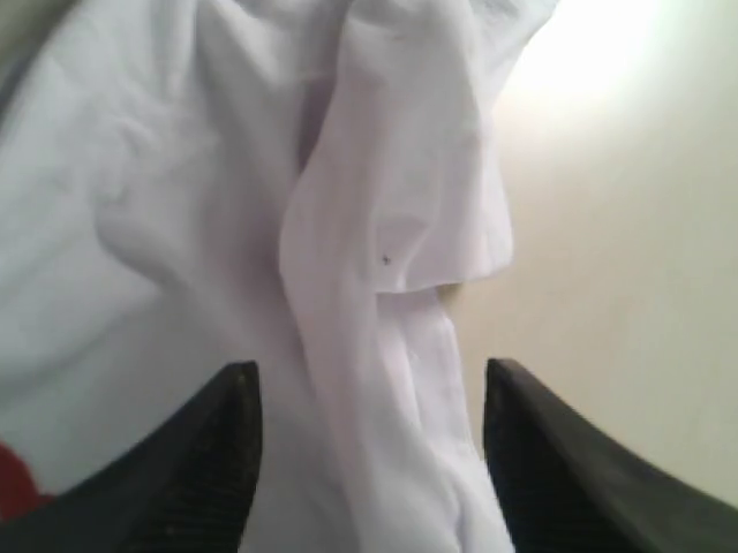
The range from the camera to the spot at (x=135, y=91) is 21.4 centimeters.
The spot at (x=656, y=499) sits 6.8 centimeters from the camera.
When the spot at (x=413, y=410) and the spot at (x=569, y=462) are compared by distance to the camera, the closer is the spot at (x=569, y=462).
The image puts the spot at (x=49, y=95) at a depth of 19.9 centimeters.
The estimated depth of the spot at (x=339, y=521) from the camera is 22.4 centimeters.
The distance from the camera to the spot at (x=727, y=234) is 38.7 centimeters.
